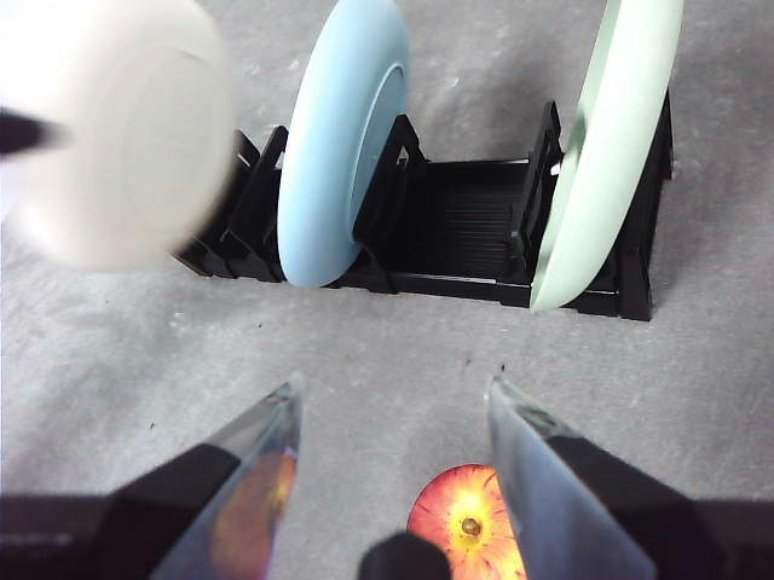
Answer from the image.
**Operator question: is the apple at x=457, y=514 on the right of the gripper? Return a boolean.**
True

**Figure out if the end effector must move up or down in its own image frame to point at the apple at x=457, y=514. Tell me briefly.**
I'd say down.

**What distance along the pointing axis separates the jaws from the apple at x=457, y=514? Tell me briefly.**
It's 9.3 centimeters.

